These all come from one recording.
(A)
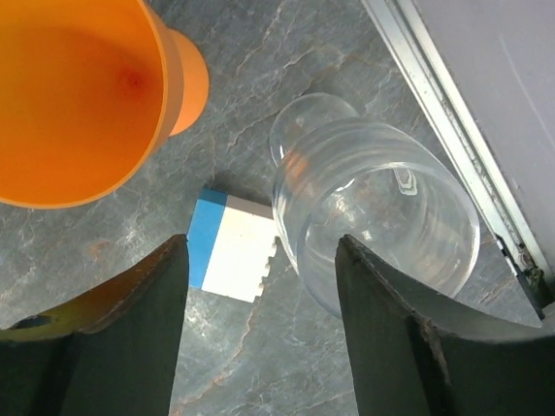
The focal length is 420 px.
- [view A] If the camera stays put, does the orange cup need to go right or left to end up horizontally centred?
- Right
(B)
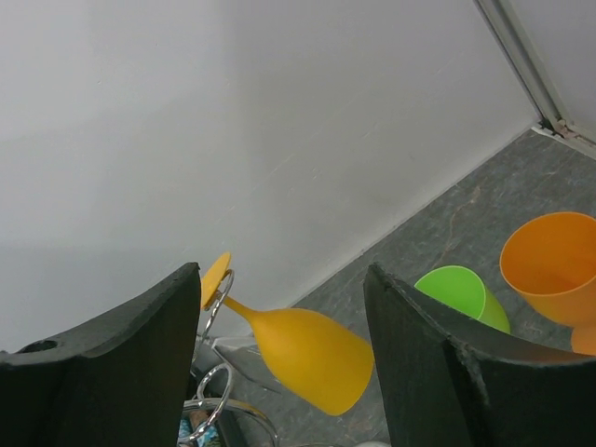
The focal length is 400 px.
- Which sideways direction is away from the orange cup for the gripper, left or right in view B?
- Left
